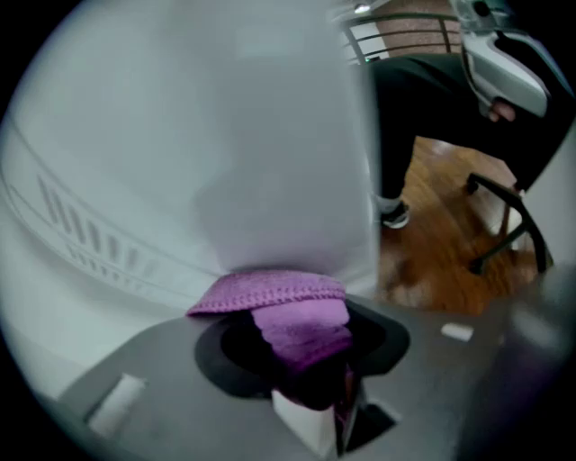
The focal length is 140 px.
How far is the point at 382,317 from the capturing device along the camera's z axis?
0.059m

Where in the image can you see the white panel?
(225, 162)

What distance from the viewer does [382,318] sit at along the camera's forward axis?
0.191 ft

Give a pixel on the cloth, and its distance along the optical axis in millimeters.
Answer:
[292,315], 68 millimeters
